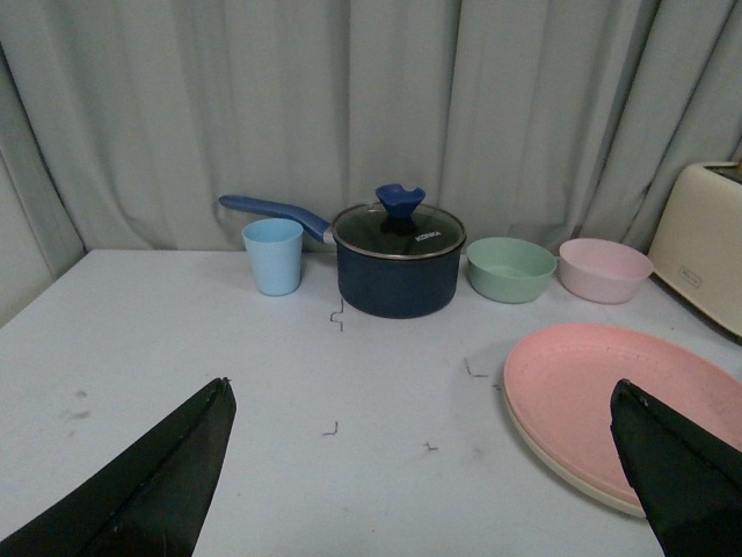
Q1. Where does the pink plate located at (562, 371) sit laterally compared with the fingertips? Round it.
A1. Centering the tool tip on the pink plate located at (562, 371) calls for a sideways translation of 19 cm right.

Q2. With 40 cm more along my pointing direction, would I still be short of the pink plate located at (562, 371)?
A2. No.

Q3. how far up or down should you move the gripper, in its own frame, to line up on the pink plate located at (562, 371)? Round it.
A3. The up/down move of the end effector in its own frame that lines it up with the pink plate located at (562, 371) is 25 cm down.

